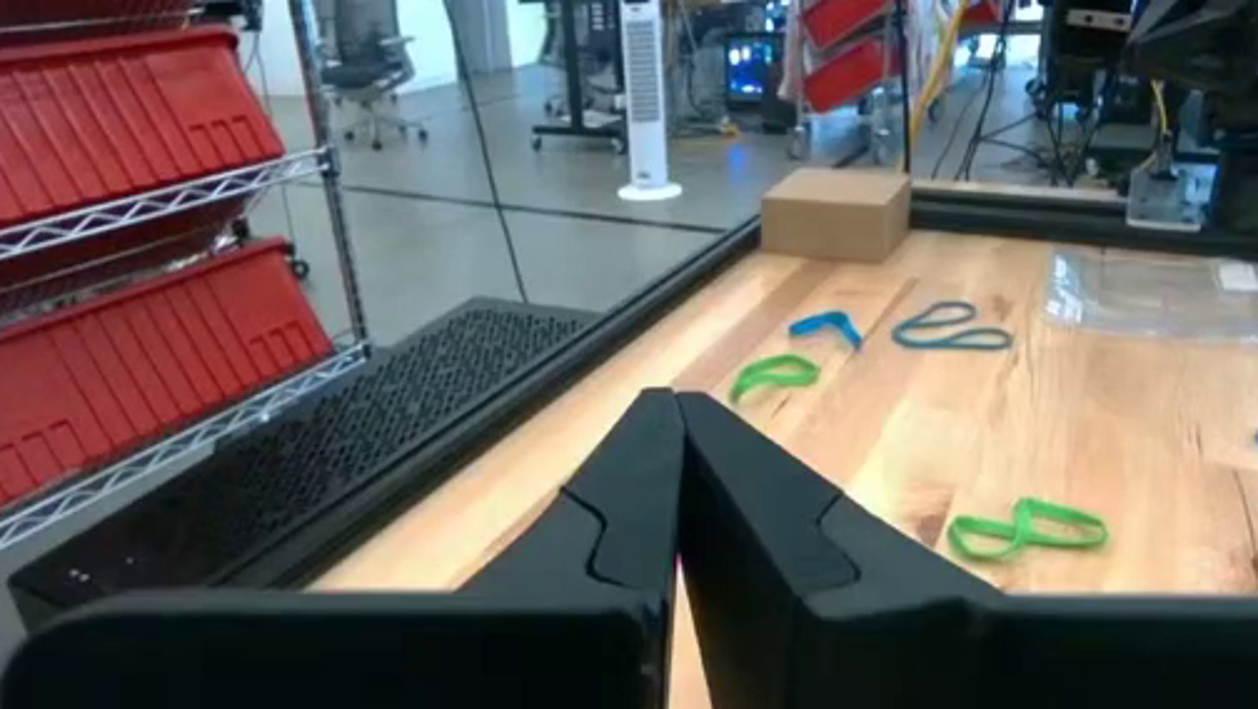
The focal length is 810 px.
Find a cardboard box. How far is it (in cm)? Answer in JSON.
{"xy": [837, 210], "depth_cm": 66.8}
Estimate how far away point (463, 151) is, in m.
4.83
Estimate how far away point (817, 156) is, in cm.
385.0
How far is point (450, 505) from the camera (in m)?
0.40
